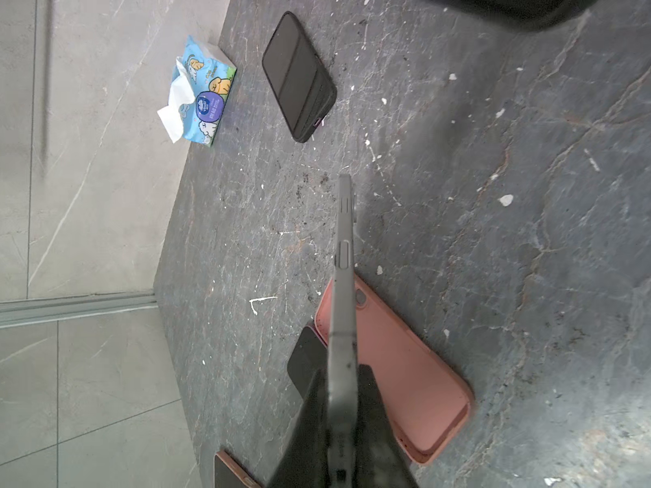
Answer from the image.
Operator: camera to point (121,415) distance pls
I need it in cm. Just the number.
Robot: 61.5
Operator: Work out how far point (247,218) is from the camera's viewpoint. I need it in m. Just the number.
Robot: 0.413
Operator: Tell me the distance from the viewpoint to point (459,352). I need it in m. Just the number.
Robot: 0.195
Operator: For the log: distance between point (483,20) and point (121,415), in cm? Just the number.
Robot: 84.1
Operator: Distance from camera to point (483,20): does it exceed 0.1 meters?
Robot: Yes.
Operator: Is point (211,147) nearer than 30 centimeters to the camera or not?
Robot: No.
